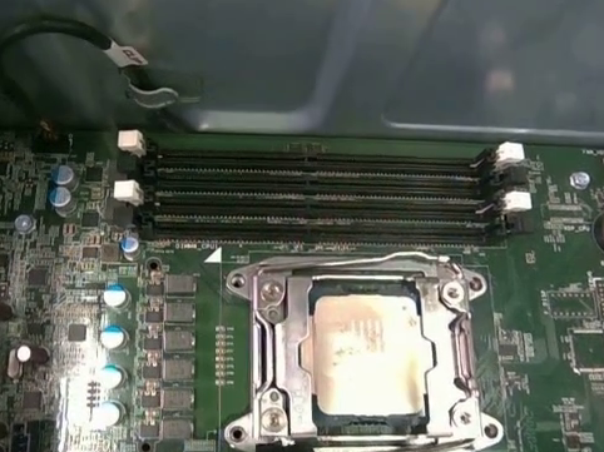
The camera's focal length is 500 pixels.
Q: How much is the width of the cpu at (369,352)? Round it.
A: 5 centimetres.
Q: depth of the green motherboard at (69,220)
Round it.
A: 19 centimetres.
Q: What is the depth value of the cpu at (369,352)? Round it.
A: 18 centimetres.
